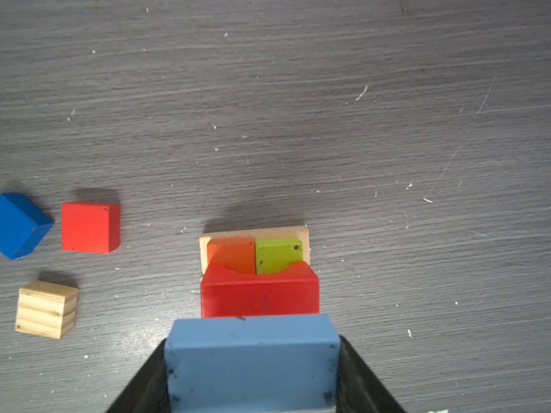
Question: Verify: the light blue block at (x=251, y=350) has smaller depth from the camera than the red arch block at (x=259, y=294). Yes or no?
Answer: Yes.

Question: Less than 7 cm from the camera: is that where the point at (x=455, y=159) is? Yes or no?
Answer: No.

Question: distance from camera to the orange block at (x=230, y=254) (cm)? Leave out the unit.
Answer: 14.4

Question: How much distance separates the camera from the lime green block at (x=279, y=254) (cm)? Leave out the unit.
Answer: 14.8

